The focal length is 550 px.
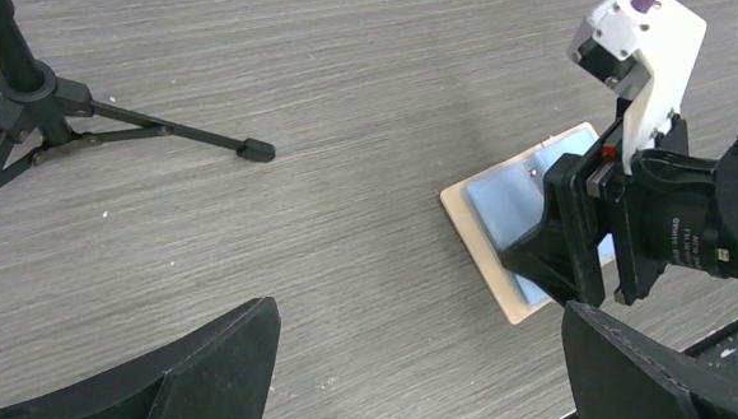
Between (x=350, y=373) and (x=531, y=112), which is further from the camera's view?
(x=531, y=112)

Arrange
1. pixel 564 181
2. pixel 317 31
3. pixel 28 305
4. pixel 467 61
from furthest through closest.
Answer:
1. pixel 467 61
2. pixel 317 31
3. pixel 28 305
4. pixel 564 181

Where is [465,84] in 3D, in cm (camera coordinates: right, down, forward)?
(7.4, -9.5, 42.0)

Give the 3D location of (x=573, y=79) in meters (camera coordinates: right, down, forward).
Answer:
(0.172, -0.109, 0.452)

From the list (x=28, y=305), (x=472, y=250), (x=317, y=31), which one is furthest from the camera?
(x=317, y=31)

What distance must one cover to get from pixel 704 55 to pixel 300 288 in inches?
17.73

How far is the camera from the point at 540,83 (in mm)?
441

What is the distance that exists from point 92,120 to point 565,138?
32.6 cm

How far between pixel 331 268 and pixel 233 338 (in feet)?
0.748

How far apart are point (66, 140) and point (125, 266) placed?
0.241 feet

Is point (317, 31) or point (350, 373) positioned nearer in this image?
point (350, 373)

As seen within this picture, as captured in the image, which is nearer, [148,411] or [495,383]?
[148,411]

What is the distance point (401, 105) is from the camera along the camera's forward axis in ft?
1.311

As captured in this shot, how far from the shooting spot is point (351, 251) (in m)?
0.352

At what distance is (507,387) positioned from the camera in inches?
13.58

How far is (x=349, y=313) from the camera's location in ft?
1.108

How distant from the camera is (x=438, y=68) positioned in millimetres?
419

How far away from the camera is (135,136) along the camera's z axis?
1.047ft

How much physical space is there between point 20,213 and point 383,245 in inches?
7.94

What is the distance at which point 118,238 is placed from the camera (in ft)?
1.056

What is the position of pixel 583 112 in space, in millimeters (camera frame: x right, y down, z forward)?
(177, -80, 442)

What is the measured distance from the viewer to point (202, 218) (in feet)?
1.105

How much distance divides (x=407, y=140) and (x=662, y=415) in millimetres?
320
